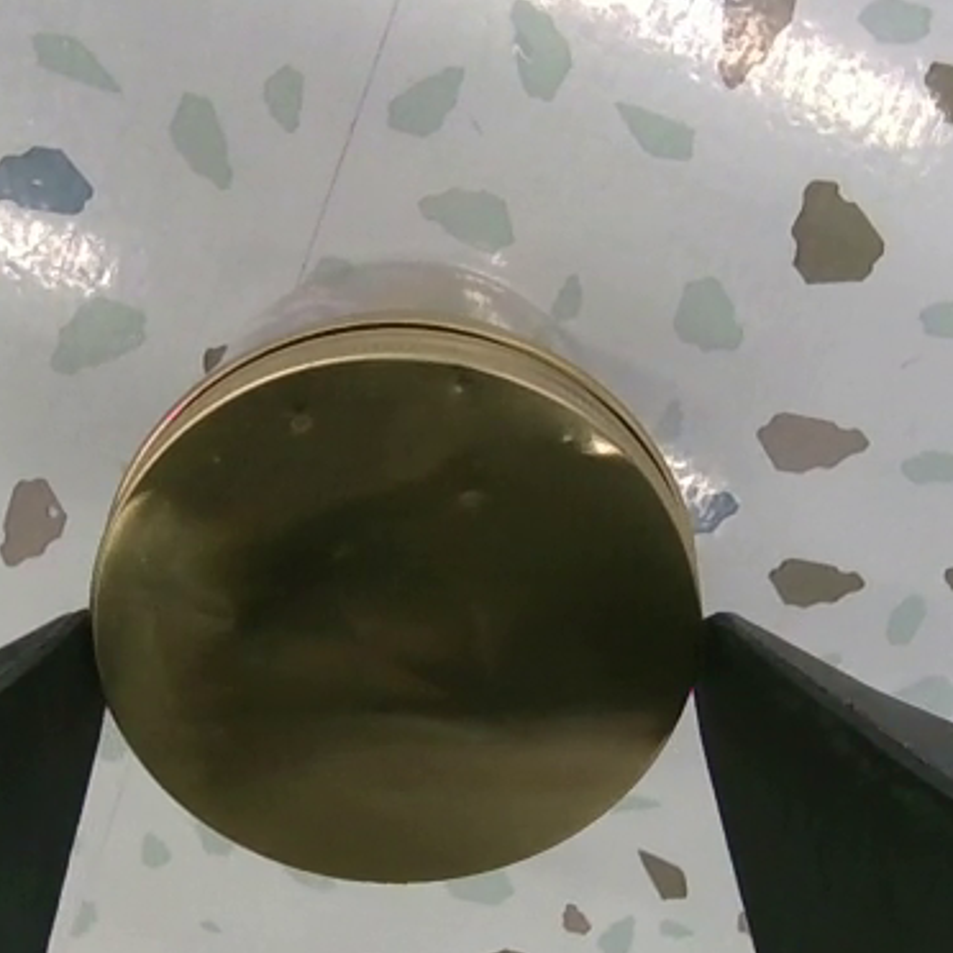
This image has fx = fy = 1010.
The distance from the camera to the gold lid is 13.1 cm.
